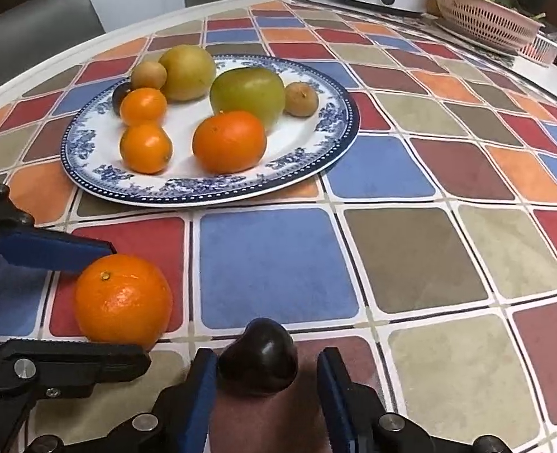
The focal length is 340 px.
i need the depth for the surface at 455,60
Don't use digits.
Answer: Forty-two centimetres
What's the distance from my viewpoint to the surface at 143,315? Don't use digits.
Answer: Eleven centimetres
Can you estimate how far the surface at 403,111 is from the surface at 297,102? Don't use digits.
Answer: Ten centimetres
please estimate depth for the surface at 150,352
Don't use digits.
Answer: Thirteen centimetres
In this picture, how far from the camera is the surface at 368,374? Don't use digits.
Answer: Twelve centimetres
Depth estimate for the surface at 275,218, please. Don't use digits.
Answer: Eighteen centimetres
